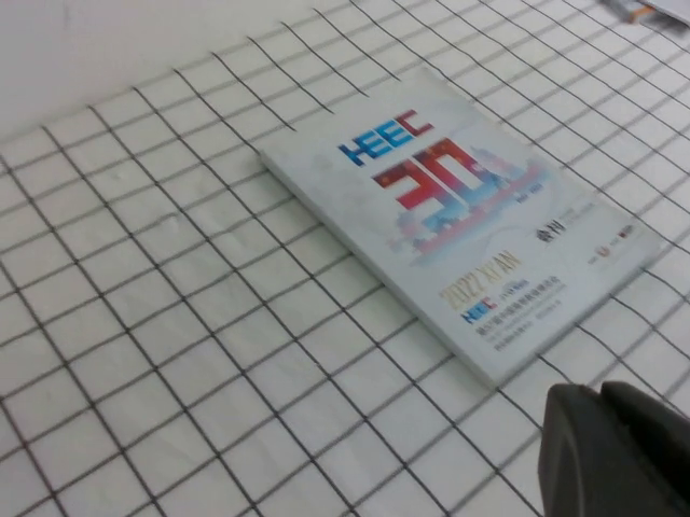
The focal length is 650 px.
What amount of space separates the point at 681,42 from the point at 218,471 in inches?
29.42

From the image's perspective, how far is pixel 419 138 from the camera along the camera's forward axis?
62.8 cm

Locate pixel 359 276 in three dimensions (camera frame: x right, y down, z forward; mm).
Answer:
(15, 7, 535)

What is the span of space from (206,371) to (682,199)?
0.475 meters

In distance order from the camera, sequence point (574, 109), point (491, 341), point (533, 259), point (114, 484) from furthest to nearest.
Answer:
point (574, 109), point (533, 259), point (491, 341), point (114, 484)

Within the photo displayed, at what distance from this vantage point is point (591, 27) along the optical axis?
803 millimetres

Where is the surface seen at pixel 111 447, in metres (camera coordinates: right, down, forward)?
(-0.151, 0.119, 0.431)

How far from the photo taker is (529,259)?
545mm

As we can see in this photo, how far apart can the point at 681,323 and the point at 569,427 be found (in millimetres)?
502

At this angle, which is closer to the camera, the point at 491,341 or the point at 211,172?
the point at 491,341

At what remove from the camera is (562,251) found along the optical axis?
0.553 metres

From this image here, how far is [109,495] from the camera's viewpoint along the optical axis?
1.352 ft

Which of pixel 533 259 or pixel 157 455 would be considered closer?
pixel 157 455

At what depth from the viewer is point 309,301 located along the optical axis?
516 mm

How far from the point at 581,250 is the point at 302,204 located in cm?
24.3

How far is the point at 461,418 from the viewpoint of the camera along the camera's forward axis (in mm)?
465

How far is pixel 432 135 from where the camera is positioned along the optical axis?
2.076 ft

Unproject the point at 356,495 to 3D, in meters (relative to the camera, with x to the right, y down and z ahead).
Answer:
(0.010, 0.149, 0.425)

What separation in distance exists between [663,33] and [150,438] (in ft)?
2.500

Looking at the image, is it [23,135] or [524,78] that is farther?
[524,78]

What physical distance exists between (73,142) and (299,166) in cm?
20.5

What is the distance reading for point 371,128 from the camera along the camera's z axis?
0.630 metres

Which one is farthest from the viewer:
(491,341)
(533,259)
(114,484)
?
(533,259)
